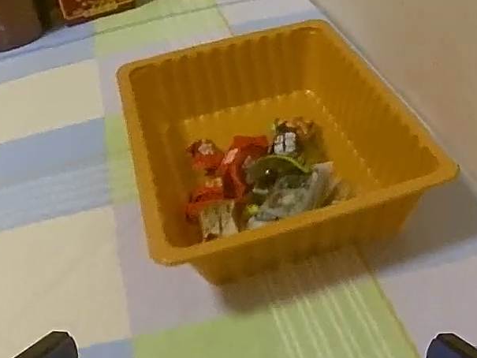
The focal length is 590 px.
**Question:** Is the orange ribbed plastic tray at (176,95) narrow enough to grasp if the fingers open to 10cm?
**Answer:** No

**Question:** Which way does the orange ribbed plastic tray at (176,95) have to go in the picture to reach the wrapped snacks at (258,178)? Up or down?
**Answer:** Down

**Question:** Getting the orange ribbed plastic tray at (176,95) to the wrapped snacks at (258,178) means moving it which way on screen, right or left?
**Answer:** Right

